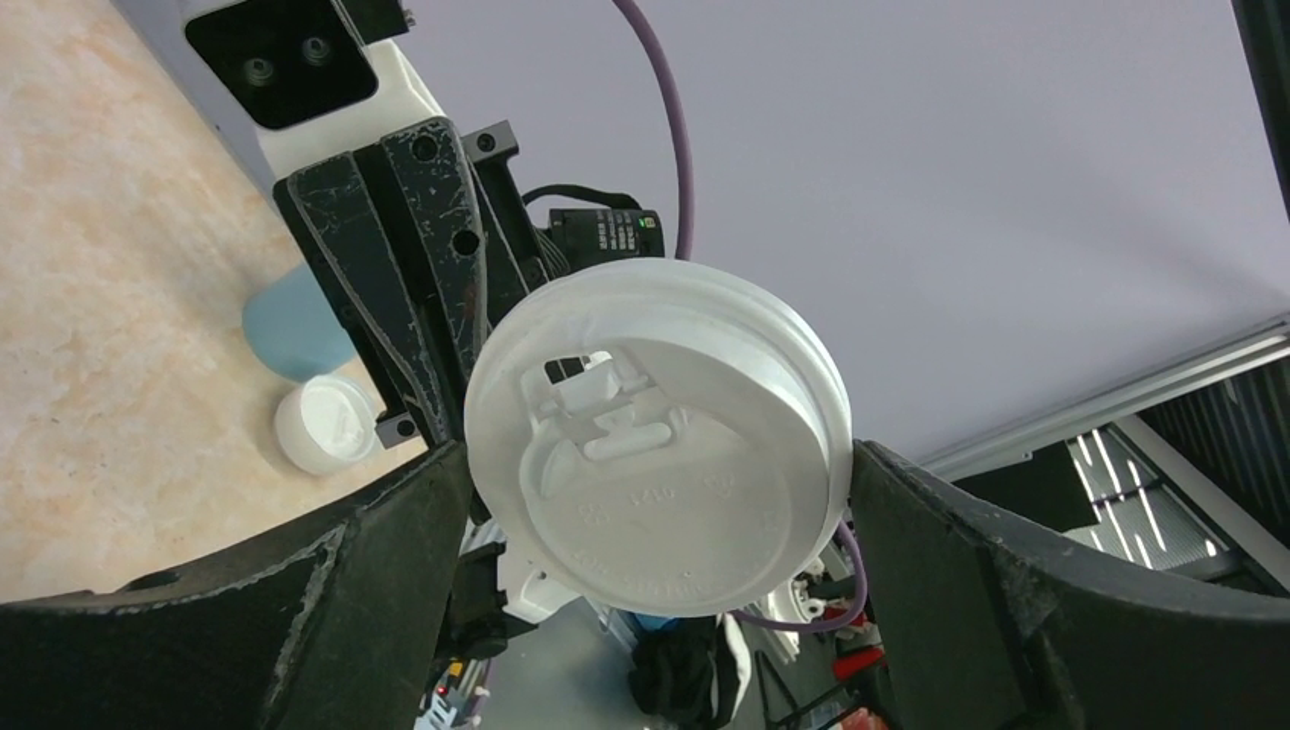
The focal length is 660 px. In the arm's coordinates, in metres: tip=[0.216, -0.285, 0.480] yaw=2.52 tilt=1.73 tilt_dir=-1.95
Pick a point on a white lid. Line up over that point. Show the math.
White lid: pixel (660, 467)
Where the gripper would land: below the image
Offset right in the image ≈ -0.003 m
Offset up in the image ≈ -0.011 m, after correcting for the viewing angle (in raw pixels, the point is above the landing spot)
Image right, in the arm's axes = (cos(yaw), sin(yaw)) = (cos(2.52), sin(2.52)) = (-0.813, 0.582)
Image up, in the arm's axes = (-sin(yaw), cos(yaw)) = (-0.582, -0.813)
Move = offset right × image right + offset up × image up = -0.003 × (-0.813, 0.582) + (-0.011) × (-0.582, -0.813) = (0.009, 0.007) m
New position = tip + move = (0.216, -0.285) + (0.009, 0.007) = (0.225, -0.278) m
Distance to move = √(0.009² + 0.007²) = 0.011 m
Lined up already (within 0.02 m)? 0.011 < 0.02, so yes
